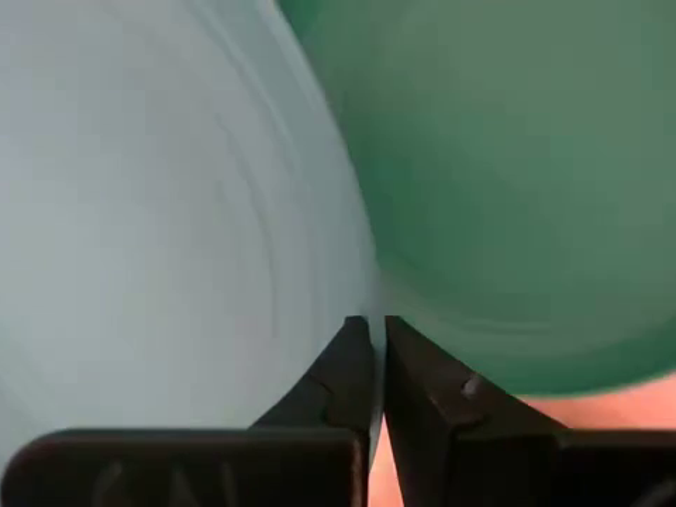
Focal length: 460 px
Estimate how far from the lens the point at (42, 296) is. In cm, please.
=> ~16.7 cm
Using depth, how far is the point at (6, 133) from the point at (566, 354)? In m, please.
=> ~0.262 m
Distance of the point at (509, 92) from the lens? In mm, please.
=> ~218 mm
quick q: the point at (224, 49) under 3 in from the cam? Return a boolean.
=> false
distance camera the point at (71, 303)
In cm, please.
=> ~16.4 cm
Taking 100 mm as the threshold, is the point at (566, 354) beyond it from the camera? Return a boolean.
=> true
